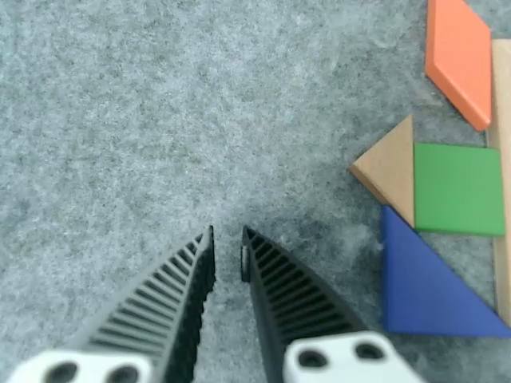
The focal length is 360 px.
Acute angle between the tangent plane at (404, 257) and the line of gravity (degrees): 88
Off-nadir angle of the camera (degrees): 13
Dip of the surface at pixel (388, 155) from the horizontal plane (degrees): 2
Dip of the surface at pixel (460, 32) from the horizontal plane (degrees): 1
